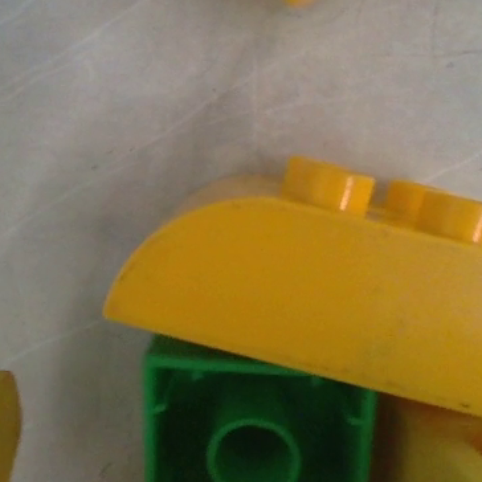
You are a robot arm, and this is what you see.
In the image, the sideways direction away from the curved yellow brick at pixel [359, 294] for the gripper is left.
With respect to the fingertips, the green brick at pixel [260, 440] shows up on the right side of the frame.
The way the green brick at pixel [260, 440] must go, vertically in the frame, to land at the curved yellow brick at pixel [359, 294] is up.
